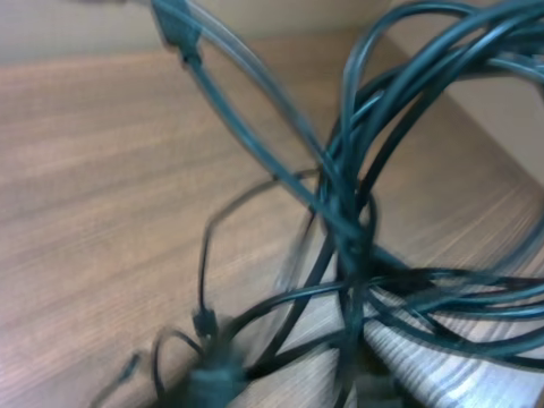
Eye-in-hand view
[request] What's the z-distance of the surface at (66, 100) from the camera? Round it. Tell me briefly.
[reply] Around 19 in.
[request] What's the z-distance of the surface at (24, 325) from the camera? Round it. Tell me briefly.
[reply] Around 13 in.
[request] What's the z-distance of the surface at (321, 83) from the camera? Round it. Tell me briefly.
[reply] Around 27 in.
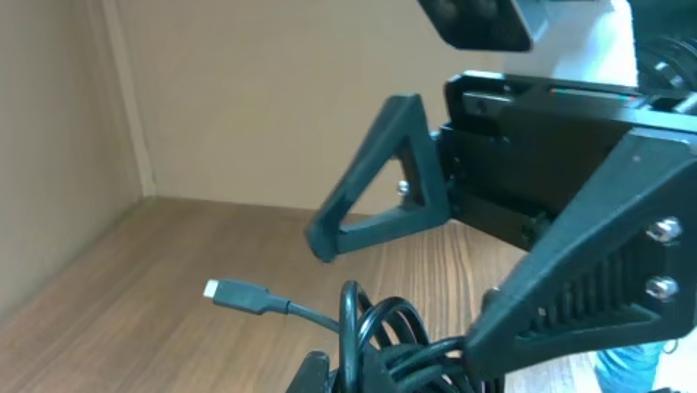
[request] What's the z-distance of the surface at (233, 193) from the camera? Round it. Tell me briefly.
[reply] Around 38 in.
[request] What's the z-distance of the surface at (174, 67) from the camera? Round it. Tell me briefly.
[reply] Around 34 in.
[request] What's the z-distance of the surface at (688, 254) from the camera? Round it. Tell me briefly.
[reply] Around 5 in.
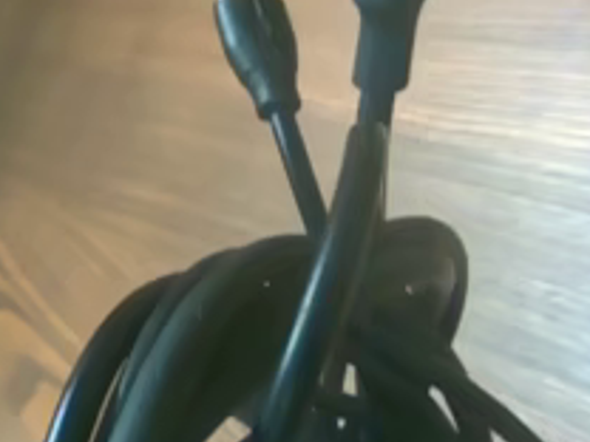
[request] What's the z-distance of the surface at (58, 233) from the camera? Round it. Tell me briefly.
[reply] Around 28 in.
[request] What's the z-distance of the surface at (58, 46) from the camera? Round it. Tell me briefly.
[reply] Around 33 in.
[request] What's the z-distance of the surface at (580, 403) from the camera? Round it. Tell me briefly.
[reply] Around 15 in.
